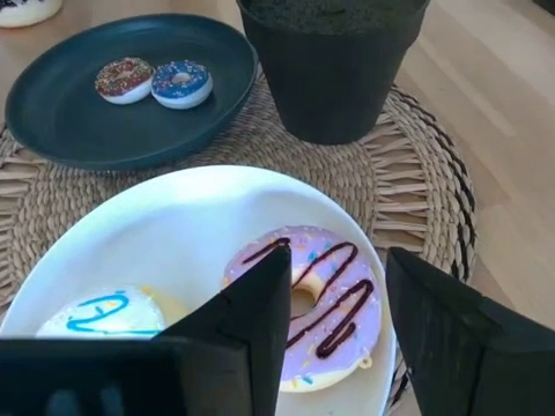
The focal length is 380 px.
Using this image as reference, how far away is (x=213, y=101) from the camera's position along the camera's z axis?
1.018 ft

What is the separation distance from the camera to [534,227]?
232 millimetres

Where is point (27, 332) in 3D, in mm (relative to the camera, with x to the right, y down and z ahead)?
(-128, 64, 203)

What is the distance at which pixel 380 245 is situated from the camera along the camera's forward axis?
0.232 m

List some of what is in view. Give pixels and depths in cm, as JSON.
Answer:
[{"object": "black plate", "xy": [53, 110], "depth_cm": 31.6}, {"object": "donuts", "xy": [308, 301], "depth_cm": 18.5}, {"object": "smooth round white plate", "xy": [169, 225], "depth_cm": 24.8}, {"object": "plant pot", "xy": [331, 69], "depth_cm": 22.3}]

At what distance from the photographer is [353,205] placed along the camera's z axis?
253 mm

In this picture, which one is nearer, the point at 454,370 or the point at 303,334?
the point at 454,370

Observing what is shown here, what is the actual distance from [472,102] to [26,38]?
466mm

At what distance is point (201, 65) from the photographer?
33.7 cm

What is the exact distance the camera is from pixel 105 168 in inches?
10.26

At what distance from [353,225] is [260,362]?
0.154m

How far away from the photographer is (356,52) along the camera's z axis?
21.1 cm

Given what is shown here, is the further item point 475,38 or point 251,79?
point 475,38

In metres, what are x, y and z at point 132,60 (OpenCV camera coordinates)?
(-0.123, -0.126, 0.331)

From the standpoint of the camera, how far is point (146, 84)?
318mm

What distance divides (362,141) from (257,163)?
0.270 ft

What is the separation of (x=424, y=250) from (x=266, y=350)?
0.182 metres

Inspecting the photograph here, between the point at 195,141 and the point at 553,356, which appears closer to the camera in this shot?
the point at 553,356
